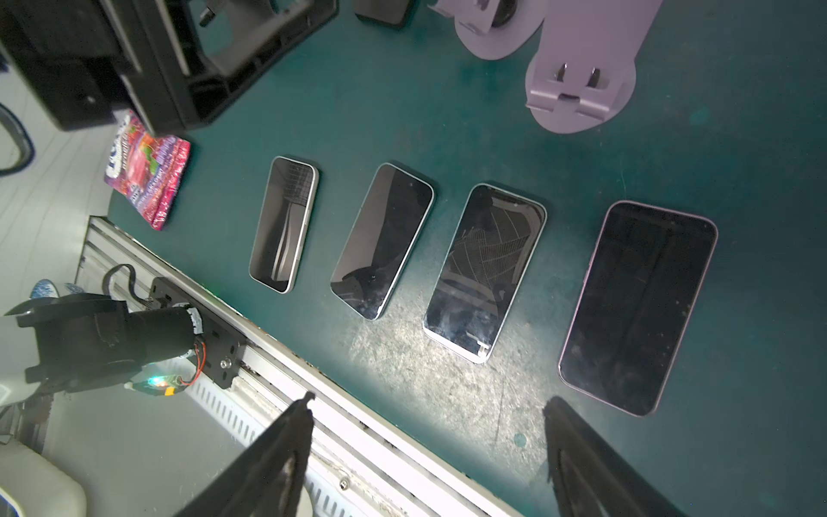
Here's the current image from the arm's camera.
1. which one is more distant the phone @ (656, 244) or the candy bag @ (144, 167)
The candy bag.
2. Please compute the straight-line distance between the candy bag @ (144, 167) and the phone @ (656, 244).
62.4 cm.
